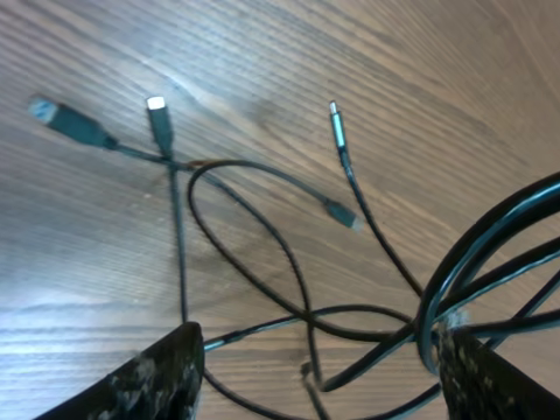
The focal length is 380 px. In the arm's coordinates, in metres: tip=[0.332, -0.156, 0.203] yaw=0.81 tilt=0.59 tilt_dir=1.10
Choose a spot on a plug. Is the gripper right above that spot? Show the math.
Plug: at (55, 114)
Going straight down, the gripper lands at: (163, 182)
Offset right in the image: about -0.056 m
Offset up in the image: about 0.047 m
Image right, in the arm's axes = (cos(yaw), sin(yaw)) = (cos(0.81), sin(0.81)) = (0.689, 0.724)
Image up, in the arm's axes = (-sin(yaw), cos(yaw)) = (-0.724, 0.689)
Move = offset right * image right + offset up * image up = -0.056 * (0.689, 0.724) + 0.047 * (-0.724, 0.689) = (-0.073, -0.008) m
Target = tip + move = (0.332, -0.156) + (-0.073, -0.008) = (0.259, -0.164) m
Length of the move = sqrt((-0.073)^2 + (-0.008)^2) = 0.073 m
Lined up (within 0.02 m)? 0.073 >= 0.02, so no
